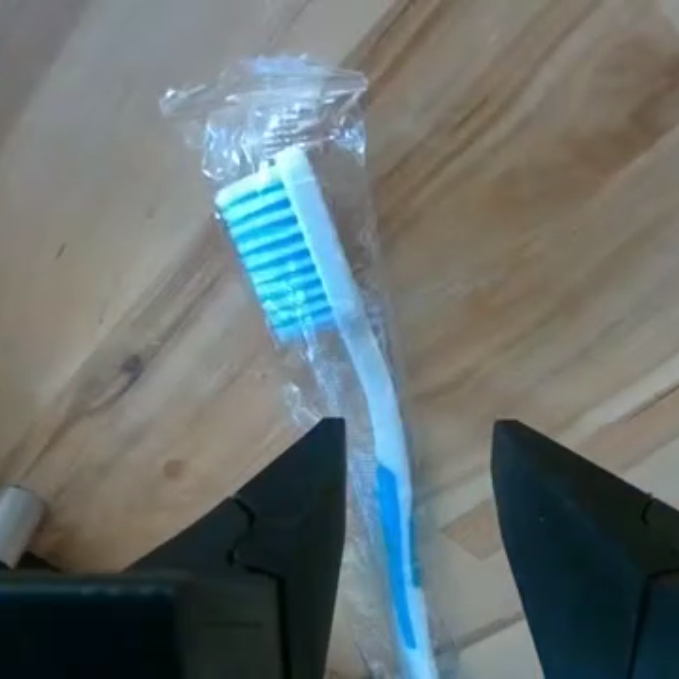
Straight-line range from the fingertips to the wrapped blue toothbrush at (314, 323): 1 inch.
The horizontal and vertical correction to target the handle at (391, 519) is 0 inches left and 1 inch down.
